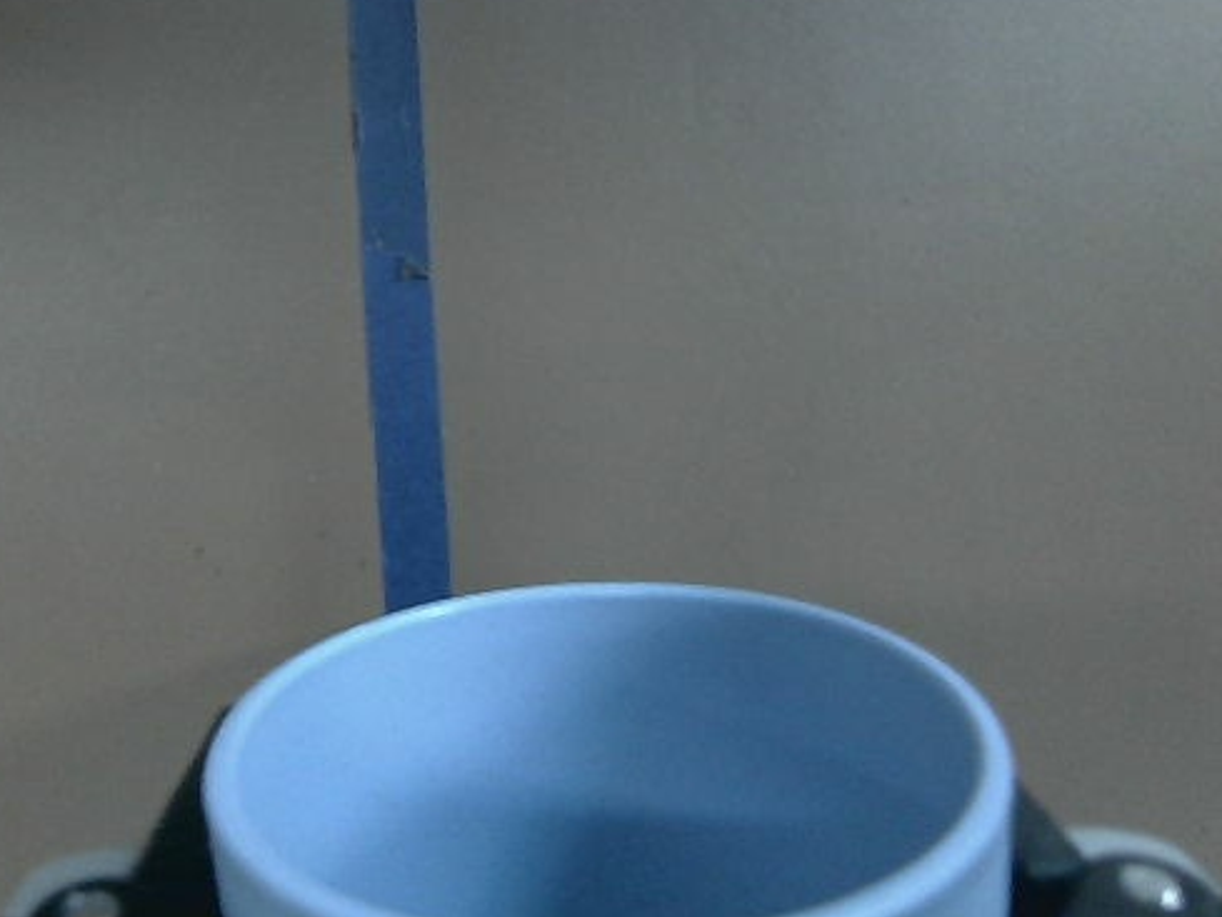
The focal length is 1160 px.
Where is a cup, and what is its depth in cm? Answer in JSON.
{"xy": [553, 753], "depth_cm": 14.2}
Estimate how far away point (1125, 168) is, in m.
0.190
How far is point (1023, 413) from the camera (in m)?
0.187
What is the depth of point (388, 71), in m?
0.169
